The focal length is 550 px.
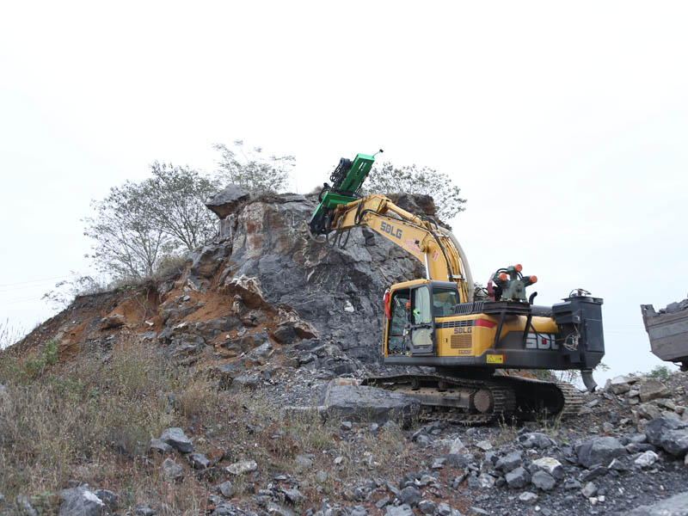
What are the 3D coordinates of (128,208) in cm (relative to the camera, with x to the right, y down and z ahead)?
(-903, -207, 2303)

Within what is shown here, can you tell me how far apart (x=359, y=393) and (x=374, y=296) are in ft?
20.1

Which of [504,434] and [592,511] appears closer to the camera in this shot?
[592,511]

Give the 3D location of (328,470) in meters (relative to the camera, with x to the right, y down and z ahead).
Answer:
(-0.18, 2.38, 6.14)

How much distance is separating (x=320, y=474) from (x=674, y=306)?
24.8 ft

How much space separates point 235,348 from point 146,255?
38.1ft

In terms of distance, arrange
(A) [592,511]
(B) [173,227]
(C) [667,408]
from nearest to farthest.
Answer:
1. (A) [592,511]
2. (C) [667,408]
3. (B) [173,227]

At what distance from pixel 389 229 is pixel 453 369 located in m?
3.41

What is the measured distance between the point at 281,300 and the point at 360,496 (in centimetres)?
930

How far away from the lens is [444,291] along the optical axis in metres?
9.91

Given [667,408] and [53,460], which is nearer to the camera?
[53,460]

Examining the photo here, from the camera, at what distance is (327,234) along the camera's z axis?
48.2ft

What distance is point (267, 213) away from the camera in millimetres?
16000

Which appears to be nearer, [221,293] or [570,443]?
[570,443]

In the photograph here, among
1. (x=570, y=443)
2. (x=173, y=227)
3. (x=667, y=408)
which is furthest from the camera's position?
(x=173, y=227)

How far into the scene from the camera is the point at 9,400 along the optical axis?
19.8 ft

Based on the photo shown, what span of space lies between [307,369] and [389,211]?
4033 mm

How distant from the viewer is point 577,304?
8.66 m

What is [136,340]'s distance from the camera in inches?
395

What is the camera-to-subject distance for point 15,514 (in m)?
4.36

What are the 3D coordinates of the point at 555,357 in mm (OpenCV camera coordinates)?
(3369, 1585, 8766)

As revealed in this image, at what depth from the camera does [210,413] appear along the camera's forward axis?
702cm

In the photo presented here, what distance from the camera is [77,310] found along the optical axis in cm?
1806
